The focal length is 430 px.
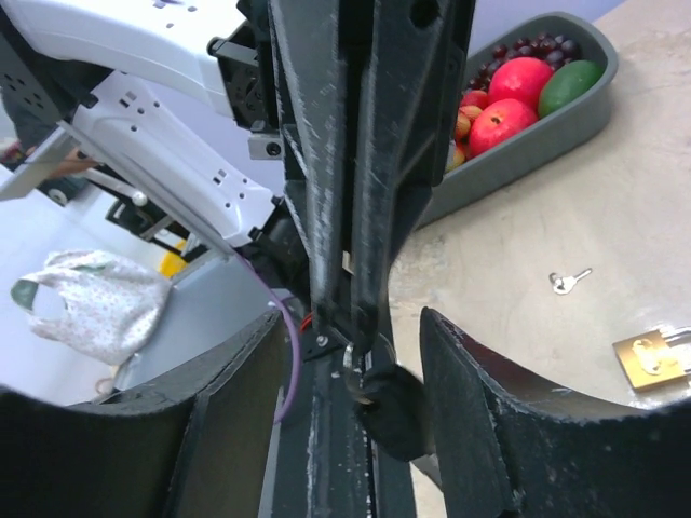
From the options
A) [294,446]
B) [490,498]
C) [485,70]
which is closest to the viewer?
[490,498]

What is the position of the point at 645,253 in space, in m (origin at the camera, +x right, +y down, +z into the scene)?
(0.238, -0.010, 0.343)

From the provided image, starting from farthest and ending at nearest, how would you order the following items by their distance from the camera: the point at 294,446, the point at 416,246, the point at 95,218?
the point at 95,218
the point at 416,246
the point at 294,446

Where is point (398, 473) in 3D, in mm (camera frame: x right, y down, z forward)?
(38, 176, 357)

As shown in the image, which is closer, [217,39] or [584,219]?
[217,39]

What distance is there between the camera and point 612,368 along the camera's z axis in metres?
0.306

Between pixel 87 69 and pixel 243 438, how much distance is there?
0.398 metres

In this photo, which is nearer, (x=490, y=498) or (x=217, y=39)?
(x=490, y=498)

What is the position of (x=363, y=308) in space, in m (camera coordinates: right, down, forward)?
(0.002, 0.010, 0.096)

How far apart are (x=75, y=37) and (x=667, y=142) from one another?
0.504m

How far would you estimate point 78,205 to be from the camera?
2.450 meters

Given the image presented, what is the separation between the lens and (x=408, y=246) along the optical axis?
538mm

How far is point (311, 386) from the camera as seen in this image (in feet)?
1.564

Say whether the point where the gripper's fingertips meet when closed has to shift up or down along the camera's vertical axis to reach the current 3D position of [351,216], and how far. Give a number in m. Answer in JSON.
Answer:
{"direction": "up", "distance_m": 0.030}

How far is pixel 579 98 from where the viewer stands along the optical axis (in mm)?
411

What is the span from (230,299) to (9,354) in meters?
1.678

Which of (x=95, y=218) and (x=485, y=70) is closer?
(x=485, y=70)

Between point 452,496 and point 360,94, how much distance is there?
0.095 meters

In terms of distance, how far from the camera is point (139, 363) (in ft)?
2.684

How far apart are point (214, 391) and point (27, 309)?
3.002ft

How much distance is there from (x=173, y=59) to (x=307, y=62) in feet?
0.689

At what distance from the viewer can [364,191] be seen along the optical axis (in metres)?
0.098

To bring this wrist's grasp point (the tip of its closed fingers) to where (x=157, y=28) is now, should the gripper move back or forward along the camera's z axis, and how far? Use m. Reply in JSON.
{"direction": "forward", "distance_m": 0.110}

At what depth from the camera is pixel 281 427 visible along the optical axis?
1.521ft

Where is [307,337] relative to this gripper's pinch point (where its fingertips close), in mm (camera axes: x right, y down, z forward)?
(-57, 71, 378)

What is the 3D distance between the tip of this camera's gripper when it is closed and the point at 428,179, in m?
0.057

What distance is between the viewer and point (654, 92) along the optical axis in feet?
1.455
